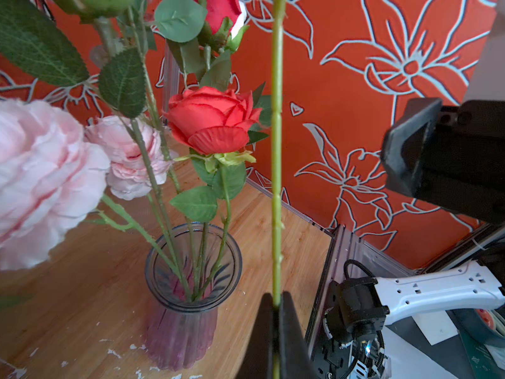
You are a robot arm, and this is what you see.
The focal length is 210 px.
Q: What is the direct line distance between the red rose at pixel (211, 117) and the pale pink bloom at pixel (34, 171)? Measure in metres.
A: 0.103 metres
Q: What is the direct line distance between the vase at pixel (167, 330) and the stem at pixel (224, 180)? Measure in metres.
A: 0.203 metres
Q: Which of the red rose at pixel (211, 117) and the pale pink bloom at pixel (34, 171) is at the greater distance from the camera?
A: the red rose
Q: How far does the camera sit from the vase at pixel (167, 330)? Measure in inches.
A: 10.5 inches
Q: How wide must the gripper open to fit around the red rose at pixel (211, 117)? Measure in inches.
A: 2.6 inches
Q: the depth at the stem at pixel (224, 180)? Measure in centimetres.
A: 21.3 centimetres
